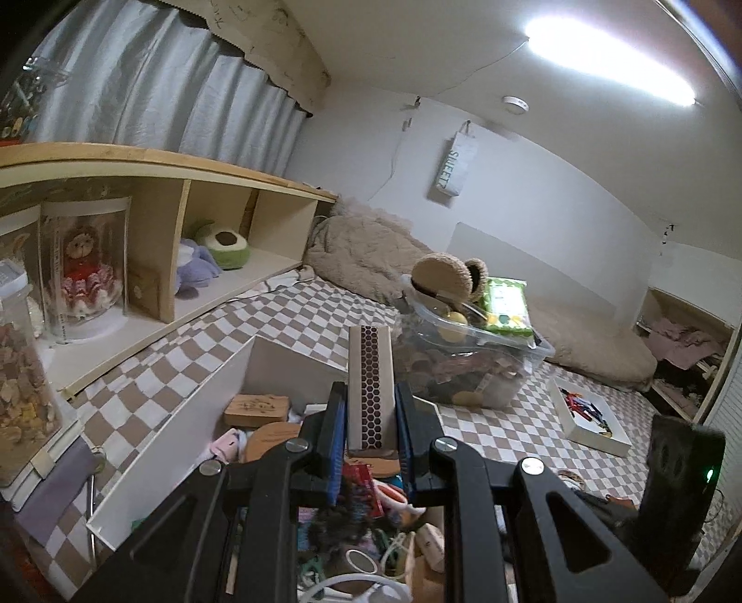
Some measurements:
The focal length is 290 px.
With col = int(2 * x / width), which index would the green wipes pack at pixel 505,306 get, column 1 or column 0?
Answer:
Column 1
Is the green wipes pack at pixel 505,306 closest to the right or left edge of the photo?
Answer:
Right
